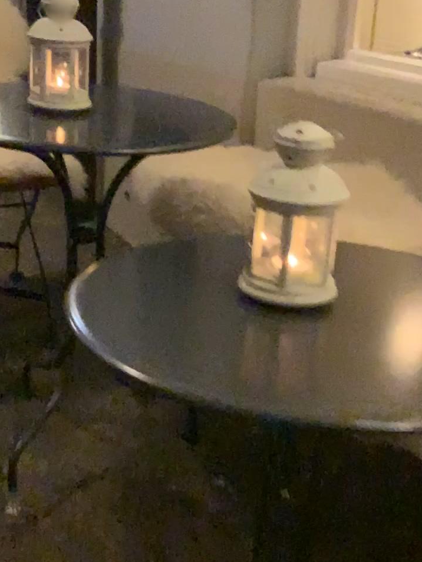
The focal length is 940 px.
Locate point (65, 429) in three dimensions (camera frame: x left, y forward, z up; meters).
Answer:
(0.34, 2.18, -0.35)

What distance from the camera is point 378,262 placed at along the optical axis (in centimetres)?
134

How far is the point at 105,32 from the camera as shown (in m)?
3.01

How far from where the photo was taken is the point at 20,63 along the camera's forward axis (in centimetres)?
260

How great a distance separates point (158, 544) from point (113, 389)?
637 millimetres

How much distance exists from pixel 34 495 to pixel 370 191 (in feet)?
3.17

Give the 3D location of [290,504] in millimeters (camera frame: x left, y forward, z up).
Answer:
(-107, 1240, -300)

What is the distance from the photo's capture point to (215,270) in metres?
1.23

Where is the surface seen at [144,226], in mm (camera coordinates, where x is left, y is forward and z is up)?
(142, 2027, 115)

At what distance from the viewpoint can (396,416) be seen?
2.86ft

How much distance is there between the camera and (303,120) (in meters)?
2.31

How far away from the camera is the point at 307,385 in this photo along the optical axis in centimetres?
92

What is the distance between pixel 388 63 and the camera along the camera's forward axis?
2.39 meters

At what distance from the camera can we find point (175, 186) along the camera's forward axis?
217 cm
